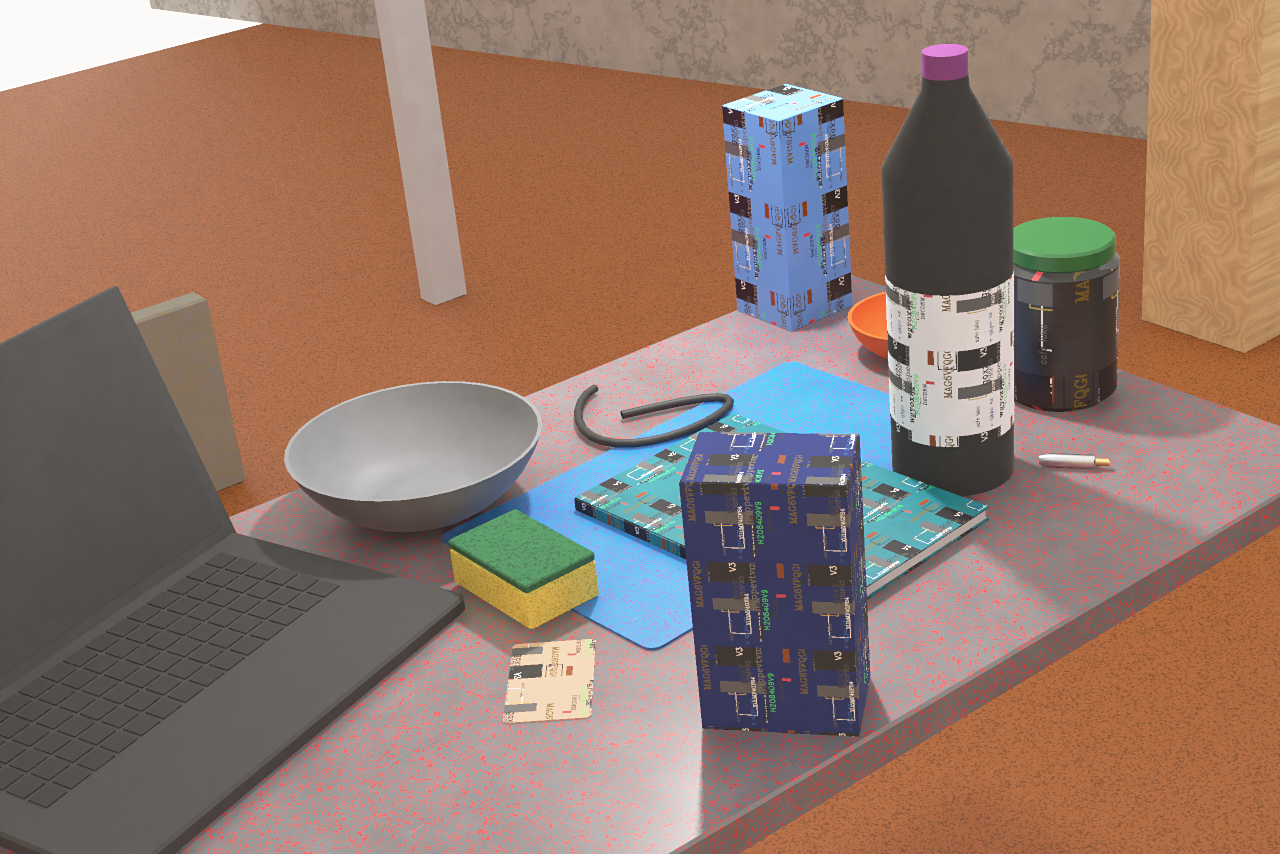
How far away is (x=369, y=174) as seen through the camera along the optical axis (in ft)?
14.81

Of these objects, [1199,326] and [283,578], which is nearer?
[283,578]

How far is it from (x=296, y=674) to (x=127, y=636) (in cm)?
13.7

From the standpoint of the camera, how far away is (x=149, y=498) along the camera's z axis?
1.30 m

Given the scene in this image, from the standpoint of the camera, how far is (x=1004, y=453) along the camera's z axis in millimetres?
1325

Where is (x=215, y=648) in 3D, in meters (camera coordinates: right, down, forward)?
(-0.276, 0.144, 1.216)

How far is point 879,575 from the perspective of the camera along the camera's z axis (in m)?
1.22

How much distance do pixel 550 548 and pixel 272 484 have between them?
6.368 ft

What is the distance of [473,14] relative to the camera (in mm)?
5378

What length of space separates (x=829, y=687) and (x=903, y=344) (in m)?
0.31

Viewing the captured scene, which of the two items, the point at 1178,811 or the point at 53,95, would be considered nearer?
the point at 1178,811

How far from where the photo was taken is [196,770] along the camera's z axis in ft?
3.61

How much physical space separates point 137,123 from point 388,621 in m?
4.16

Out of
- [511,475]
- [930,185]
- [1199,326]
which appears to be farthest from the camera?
[1199,326]

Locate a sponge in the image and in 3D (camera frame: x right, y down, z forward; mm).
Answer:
[524,568], at (-76, 93, 1224)

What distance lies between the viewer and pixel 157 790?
3.562ft

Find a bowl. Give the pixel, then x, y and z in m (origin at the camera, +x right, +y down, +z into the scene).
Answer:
(415, 453), at (-0.173, 0.020, 1.439)

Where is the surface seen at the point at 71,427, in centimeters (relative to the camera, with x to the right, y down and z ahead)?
(-38.5, 0.0, 126.3)

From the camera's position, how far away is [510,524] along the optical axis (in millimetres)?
1278
